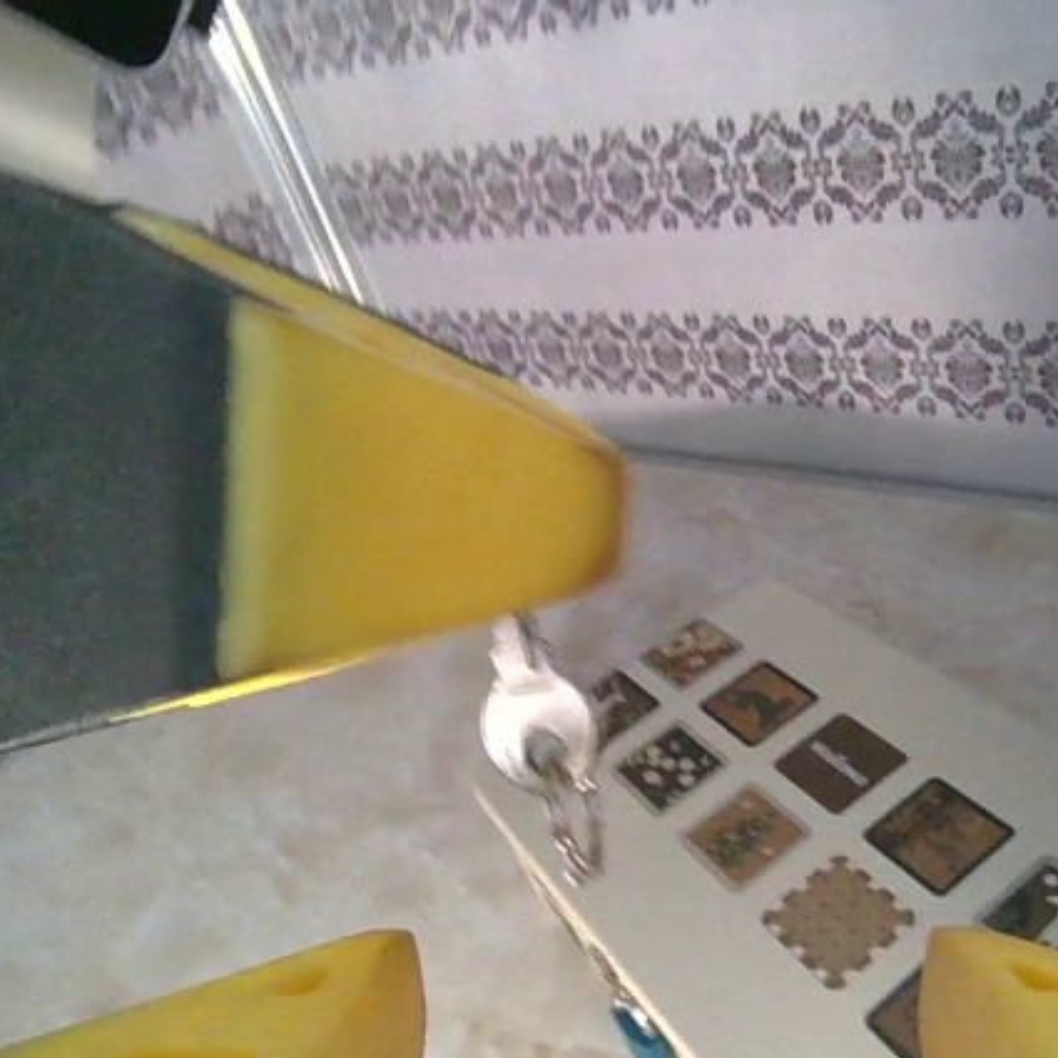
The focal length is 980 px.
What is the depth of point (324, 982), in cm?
7.9
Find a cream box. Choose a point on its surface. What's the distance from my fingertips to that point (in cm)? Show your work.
Where the fingertips would meet: at (674, 978), depth ≈ 9.3 cm
Cream box: at (1041, 822), depth ≈ 34.1 cm
Ahead = object depth − fingertip depth = 34.1 − 9.3 = 24.8 cm
Right of the fingertips ≈ 13.0 cm
Down from the fingertips ≈ 4.0 cm
Straight-line distance = √(ahead² + right² + down²) = √(24.8² + 13.0² + 4.0²) = 28.3 cm
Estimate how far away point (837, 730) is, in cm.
39.7
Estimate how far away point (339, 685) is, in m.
0.651
